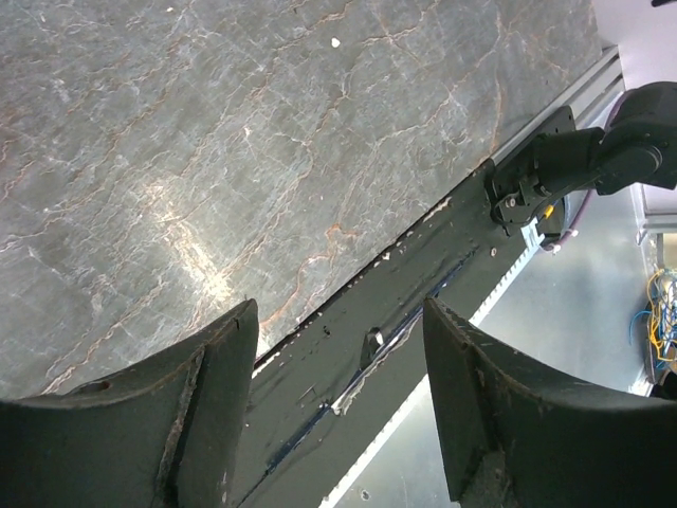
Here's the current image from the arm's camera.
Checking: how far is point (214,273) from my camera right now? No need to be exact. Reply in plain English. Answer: Close to 9 inches.
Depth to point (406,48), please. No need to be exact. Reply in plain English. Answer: About 13 inches.
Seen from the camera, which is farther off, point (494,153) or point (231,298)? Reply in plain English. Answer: Point (494,153) is farther.
